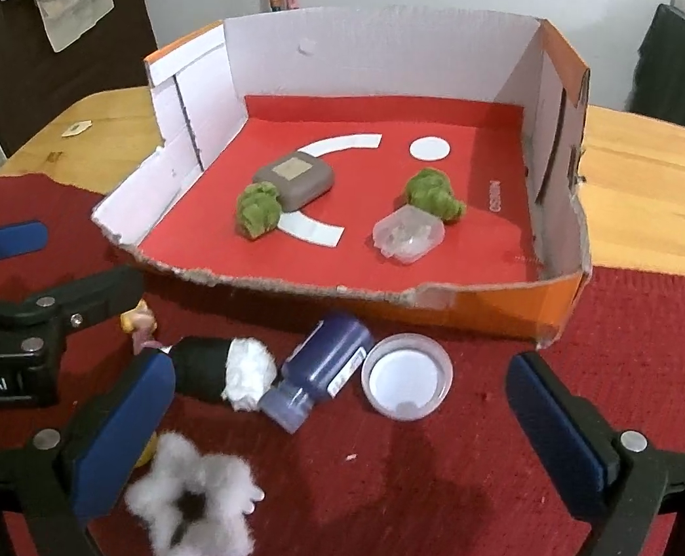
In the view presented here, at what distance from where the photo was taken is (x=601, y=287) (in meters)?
0.203

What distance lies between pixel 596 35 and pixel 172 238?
131.0cm

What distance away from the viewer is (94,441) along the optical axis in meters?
0.067

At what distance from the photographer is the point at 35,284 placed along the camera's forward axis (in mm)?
253

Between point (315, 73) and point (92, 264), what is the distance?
0.243 m

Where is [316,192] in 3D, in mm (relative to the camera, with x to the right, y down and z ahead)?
(-18, -58, 269)

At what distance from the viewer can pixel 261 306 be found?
224 mm

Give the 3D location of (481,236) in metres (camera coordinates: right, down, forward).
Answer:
(0.084, -0.024, 0.233)

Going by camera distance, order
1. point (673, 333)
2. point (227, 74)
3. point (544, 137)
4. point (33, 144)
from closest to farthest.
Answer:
point (673, 333) → point (544, 137) → point (227, 74) → point (33, 144)

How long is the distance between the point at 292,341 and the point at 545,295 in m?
0.125

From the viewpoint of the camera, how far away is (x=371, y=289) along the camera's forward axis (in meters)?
0.217

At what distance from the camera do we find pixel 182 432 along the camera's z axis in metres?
0.177

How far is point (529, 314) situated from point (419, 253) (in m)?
0.075

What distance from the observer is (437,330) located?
0.662ft

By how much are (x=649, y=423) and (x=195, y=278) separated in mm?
236

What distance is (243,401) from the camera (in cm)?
17.1

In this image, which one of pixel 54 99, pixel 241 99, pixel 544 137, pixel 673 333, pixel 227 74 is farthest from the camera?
pixel 54 99

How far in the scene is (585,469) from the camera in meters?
0.066

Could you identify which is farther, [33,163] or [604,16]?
[604,16]

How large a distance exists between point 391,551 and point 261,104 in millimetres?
361

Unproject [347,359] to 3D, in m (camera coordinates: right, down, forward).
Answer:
(0.002, 0.036, 0.175)

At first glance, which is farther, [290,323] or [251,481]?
[290,323]

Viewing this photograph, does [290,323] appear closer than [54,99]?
Yes
